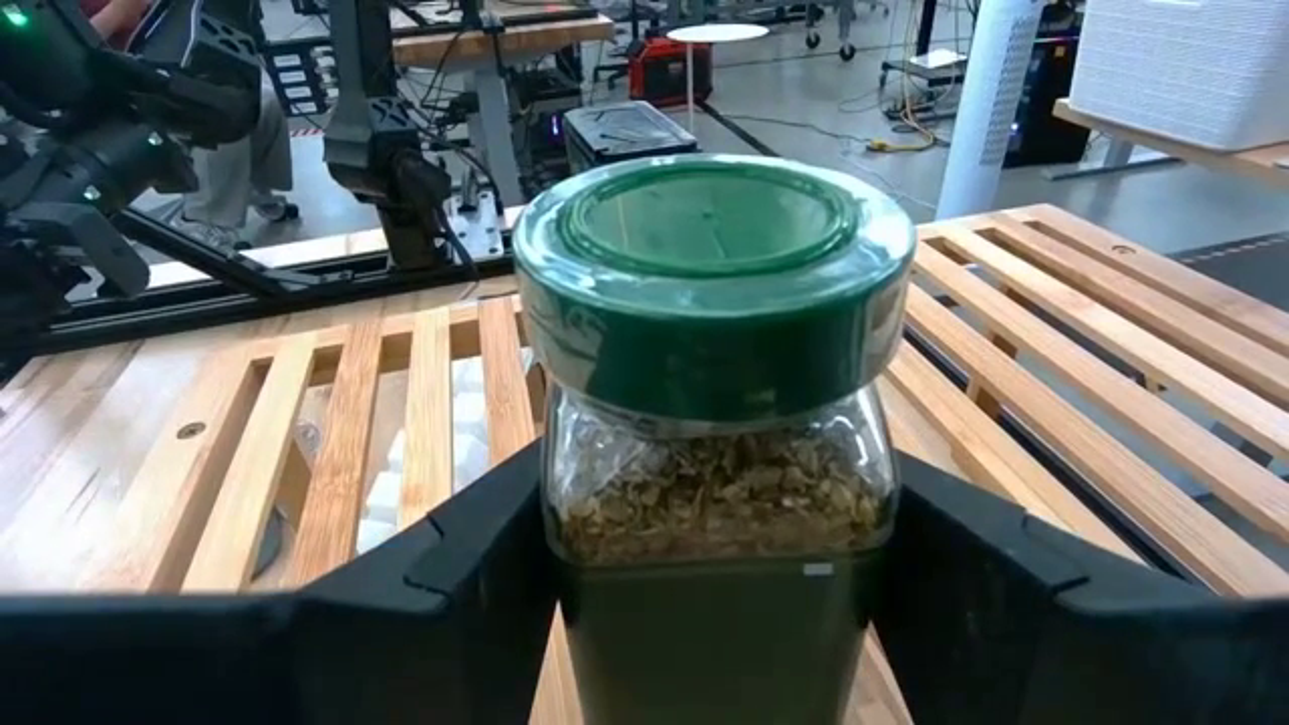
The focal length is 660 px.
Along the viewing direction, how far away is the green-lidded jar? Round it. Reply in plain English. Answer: The depth is 7 cm.
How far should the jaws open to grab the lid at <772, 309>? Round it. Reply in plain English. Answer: I'd estimate 4 cm.
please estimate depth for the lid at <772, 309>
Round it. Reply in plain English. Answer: Roughly 6 cm.
